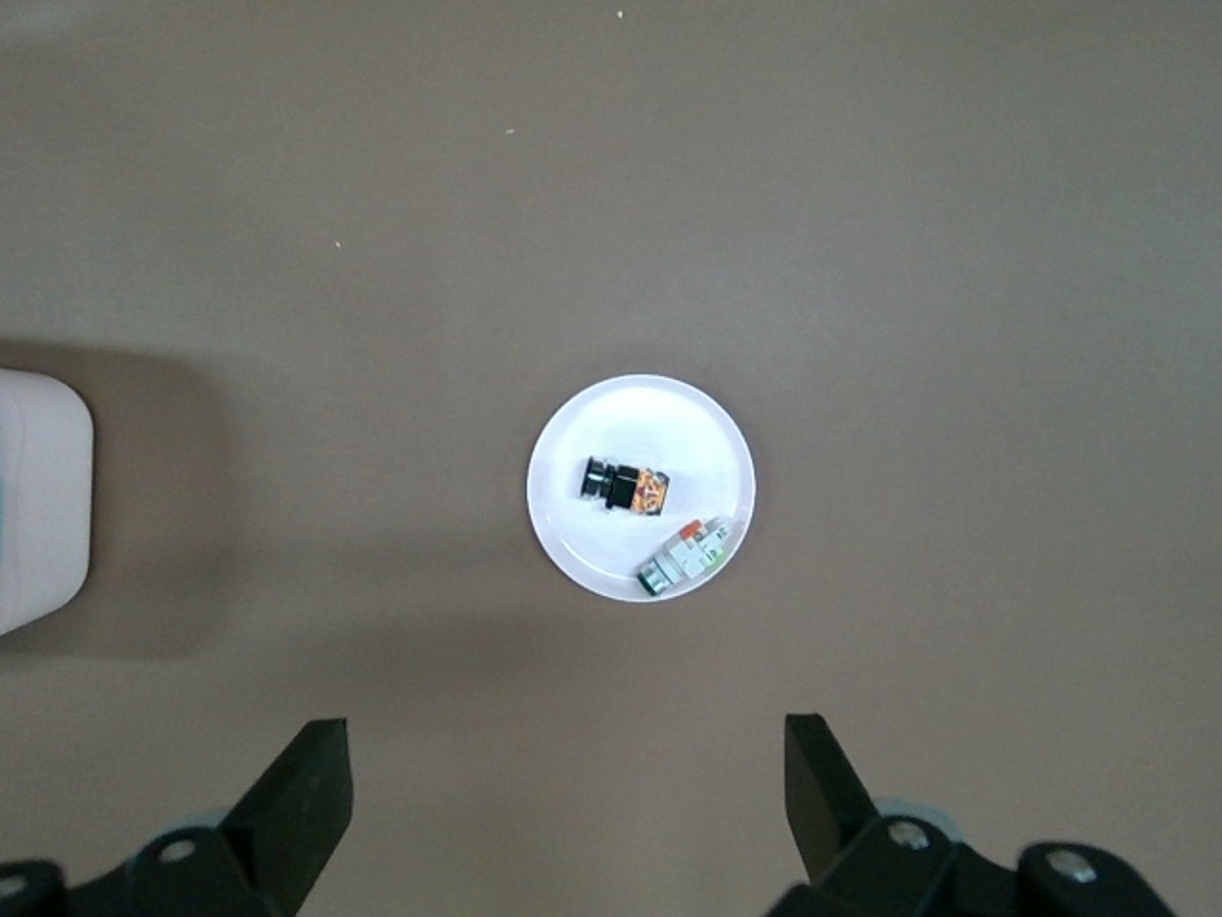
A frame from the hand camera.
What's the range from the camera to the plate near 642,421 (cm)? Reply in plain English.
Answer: Seen from the camera, the plate near 642,421 lies at a depth of 60.7 cm.
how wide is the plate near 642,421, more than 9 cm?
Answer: Yes
